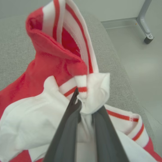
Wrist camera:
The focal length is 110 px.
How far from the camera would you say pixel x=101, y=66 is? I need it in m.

~0.244 meters.

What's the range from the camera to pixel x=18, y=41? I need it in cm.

~25.5 centimeters.

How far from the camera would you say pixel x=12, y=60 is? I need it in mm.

~234 millimeters.

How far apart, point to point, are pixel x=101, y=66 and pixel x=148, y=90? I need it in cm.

~44.5 centimeters.

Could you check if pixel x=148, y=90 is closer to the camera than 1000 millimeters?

Yes.

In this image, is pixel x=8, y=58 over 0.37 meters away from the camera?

No.

